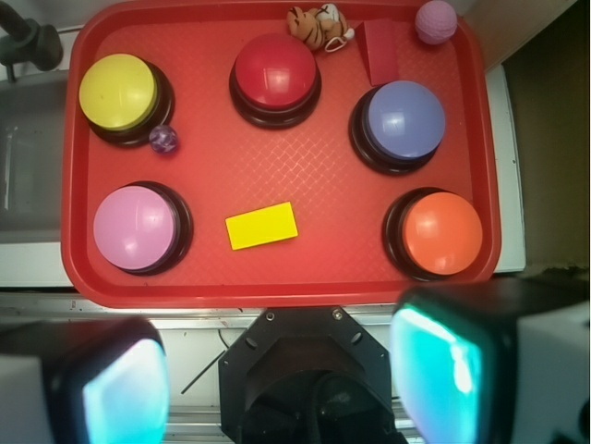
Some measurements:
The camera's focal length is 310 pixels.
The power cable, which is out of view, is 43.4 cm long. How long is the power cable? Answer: The power cable is 43.4 cm long.
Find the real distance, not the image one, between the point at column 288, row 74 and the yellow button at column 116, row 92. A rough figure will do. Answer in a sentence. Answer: Taking depth into account, the point at column 288, row 74 and the yellow button at column 116, row 92 are 6 inches apart.
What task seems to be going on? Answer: Pressing buttons or handling small objects
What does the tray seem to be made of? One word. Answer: Plastic
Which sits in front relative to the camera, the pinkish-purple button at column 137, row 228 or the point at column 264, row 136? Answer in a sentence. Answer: Of the pinkish-purple button at column 137, row 228 and the point at column 264, row 136, the shallower in depth is the pinkish-purple button at column 137, row 228.
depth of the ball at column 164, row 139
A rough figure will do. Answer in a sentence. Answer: The depth of the ball at column 164, row 139 is 10 inches.
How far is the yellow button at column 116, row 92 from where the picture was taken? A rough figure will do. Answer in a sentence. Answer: The yellow button at column 116, row 92 has a depth from the camera of 10 inches.
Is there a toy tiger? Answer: Yes, there is a small toy tiger at the top of the tray.
